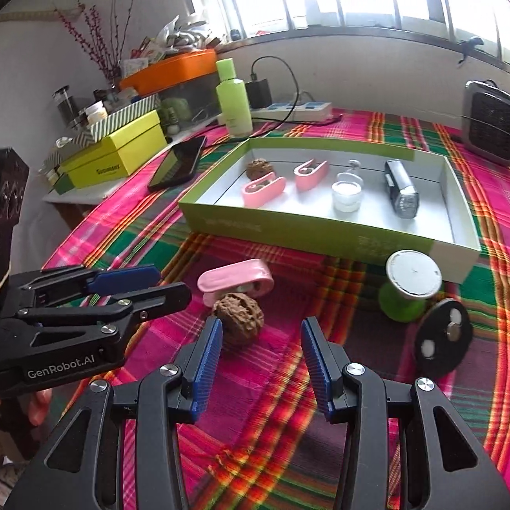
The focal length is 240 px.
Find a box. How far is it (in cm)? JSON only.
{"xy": [120, 153], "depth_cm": 37.5}
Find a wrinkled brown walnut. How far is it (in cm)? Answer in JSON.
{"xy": [240, 314], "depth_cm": 12.9}
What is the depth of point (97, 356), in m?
0.080
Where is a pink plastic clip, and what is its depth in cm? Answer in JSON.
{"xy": [248, 277], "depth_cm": 15.0}
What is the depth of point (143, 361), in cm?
14.6
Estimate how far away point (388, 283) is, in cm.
14.3
